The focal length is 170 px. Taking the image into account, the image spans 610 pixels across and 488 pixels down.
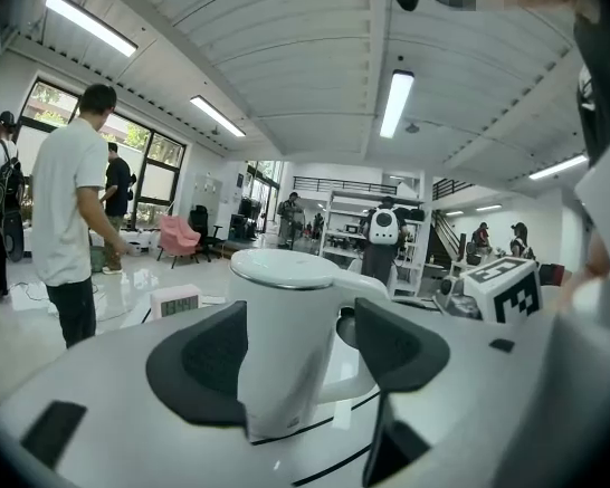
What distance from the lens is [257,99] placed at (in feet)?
6.490

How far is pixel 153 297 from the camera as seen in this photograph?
0.335 m

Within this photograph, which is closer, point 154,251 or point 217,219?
point 154,251

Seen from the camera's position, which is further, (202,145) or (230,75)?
(202,145)

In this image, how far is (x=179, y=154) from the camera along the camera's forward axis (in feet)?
10.128

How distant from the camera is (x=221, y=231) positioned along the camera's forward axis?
166.07 inches

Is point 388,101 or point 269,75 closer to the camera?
point 388,101

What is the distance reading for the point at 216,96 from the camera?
1.860 metres

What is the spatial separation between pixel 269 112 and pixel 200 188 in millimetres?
2250

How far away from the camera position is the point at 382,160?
3.279 meters

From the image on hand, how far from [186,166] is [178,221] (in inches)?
55.75

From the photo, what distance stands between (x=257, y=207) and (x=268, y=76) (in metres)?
3.800

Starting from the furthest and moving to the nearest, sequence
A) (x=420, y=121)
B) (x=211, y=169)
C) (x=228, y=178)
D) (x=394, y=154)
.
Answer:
(x=228, y=178), (x=211, y=169), (x=394, y=154), (x=420, y=121)

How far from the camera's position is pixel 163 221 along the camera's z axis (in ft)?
8.306

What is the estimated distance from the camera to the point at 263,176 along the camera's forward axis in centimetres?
491.0

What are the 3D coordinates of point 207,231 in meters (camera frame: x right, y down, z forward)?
(-2.227, -0.242, 3.516)

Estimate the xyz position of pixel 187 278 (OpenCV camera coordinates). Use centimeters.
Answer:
(-176.7, 56.2, 224.3)

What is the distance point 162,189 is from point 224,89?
2.703 m

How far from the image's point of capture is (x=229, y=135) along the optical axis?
324.4 cm

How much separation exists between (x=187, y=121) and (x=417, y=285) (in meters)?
5.811

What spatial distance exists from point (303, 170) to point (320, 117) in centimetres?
273.1

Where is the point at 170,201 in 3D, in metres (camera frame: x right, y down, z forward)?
(-3.180, -0.923, 3.251)

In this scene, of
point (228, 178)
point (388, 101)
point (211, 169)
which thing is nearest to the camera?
point (388, 101)
